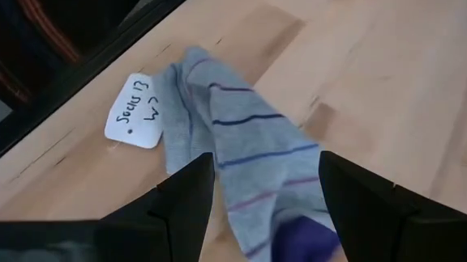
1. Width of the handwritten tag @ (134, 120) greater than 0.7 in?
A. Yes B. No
A.
